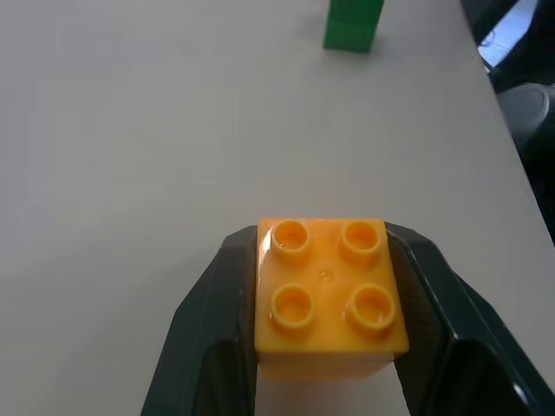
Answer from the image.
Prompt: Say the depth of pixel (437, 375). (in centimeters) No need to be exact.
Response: The camera is 6 centimeters from pixel (437, 375).

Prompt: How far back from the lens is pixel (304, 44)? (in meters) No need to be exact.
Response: Maybe 0.21 meters.

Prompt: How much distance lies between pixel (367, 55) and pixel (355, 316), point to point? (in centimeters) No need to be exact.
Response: ~18 centimeters

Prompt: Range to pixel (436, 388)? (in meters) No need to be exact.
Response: Depth: 0.06 meters.

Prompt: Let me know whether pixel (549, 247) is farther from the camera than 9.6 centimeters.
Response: Yes.

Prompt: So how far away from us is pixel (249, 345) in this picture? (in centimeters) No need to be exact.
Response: Pixel (249, 345) sits about 7 centimeters away.

